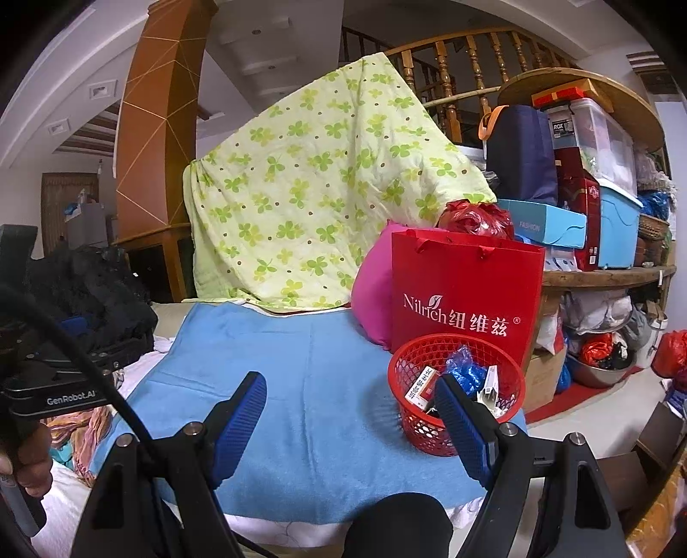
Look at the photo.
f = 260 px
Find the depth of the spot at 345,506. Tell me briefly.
12.6 inches, roughly.
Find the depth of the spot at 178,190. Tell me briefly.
42.8 inches, roughly.
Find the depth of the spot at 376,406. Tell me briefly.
20.6 inches, roughly.
